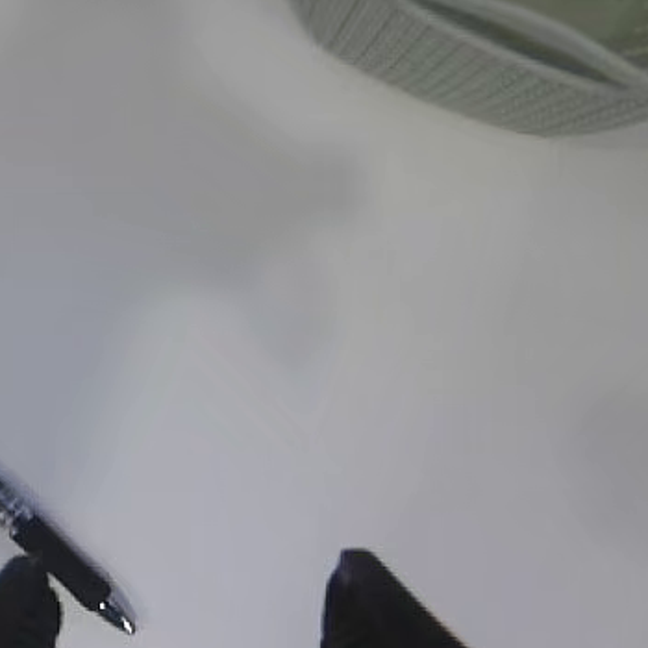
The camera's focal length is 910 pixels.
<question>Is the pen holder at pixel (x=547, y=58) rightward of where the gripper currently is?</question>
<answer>yes</answer>
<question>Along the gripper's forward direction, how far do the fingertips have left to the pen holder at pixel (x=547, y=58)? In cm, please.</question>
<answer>Looks like 18.6 centimeters.</answer>
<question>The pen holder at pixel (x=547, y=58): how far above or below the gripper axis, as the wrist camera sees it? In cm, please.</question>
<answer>Should be 5.0 centimeters up.</answer>
